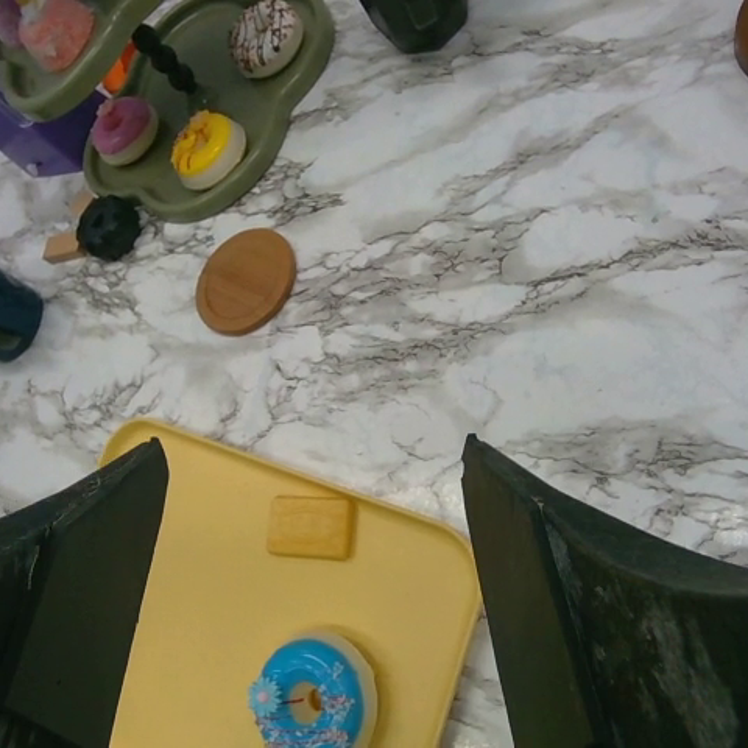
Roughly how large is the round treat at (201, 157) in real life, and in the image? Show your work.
Actual size ≈ 6.6 cm
Edges: (182, 184), (230, 120)
Size in pixels = sqrt((230 - 182)^2 + (184 - 120)^2) = 80 px
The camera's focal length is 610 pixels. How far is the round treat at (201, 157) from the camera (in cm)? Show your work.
Depth = focal length * actual size / size in pixels = 610 * 6.6 / 80 = 50.3 cm
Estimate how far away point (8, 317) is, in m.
0.559
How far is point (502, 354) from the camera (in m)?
0.366
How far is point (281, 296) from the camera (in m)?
0.452
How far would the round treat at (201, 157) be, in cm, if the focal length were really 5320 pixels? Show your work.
Depth = focal length * actual size / size in pixels = 5320 * 6.6 / 80 = 438.9 cm
